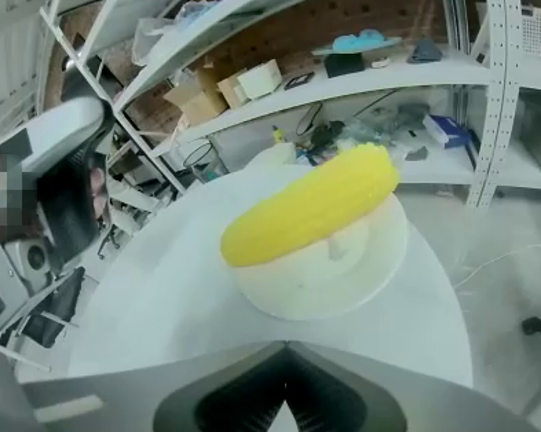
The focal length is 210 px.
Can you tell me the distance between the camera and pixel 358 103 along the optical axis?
3.648ft

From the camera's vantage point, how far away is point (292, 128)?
1.387 m

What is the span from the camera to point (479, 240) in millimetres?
586

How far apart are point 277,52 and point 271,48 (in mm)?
44

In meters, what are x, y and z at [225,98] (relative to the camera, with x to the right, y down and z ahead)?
(-0.242, -0.617, 1.027)

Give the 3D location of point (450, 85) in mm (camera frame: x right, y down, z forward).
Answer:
(929, -729, 793)

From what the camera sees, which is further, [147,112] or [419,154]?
[147,112]

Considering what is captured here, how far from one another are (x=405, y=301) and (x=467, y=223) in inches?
35.71

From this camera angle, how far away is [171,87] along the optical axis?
1.654m

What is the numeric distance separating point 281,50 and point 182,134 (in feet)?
2.594

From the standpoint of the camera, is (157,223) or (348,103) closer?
(157,223)

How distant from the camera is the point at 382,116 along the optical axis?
90.7 cm

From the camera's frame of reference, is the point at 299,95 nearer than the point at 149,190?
Yes

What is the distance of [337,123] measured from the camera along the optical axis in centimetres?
117.8

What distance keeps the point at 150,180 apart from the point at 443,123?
3.319 m

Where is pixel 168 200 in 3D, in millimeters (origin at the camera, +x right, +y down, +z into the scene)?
(-1117, -188, 2195)

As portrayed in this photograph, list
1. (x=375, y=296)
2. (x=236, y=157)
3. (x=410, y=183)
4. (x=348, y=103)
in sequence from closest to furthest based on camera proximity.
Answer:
(x=375, y=296), (x=410, y=183), (x=348, y=103), (x=236, y=157)

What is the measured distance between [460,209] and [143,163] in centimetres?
316.3

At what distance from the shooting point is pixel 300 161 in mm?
1113

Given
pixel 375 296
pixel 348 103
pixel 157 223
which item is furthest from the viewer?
pixel 348 103

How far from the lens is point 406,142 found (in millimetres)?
883

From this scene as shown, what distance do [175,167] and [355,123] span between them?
1997 mm

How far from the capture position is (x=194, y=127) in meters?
1.156
